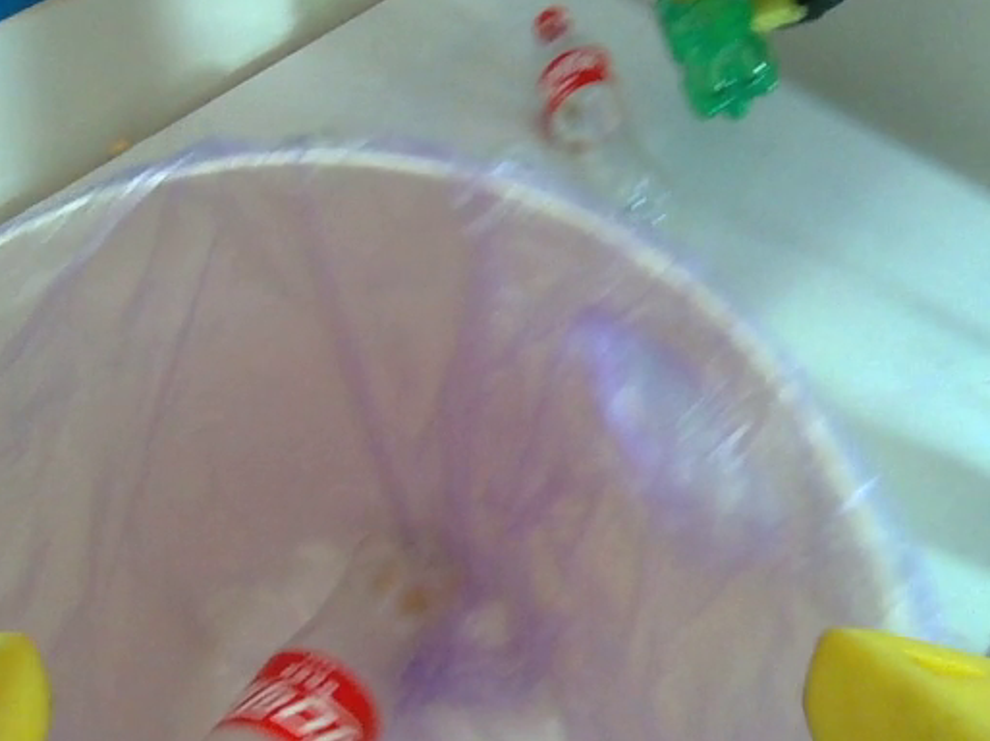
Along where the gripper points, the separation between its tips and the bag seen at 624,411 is 131mm.
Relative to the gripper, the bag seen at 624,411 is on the right.
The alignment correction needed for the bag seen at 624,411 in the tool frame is 60mm right and 32mm down.
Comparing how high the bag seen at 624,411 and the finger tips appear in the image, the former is higher.
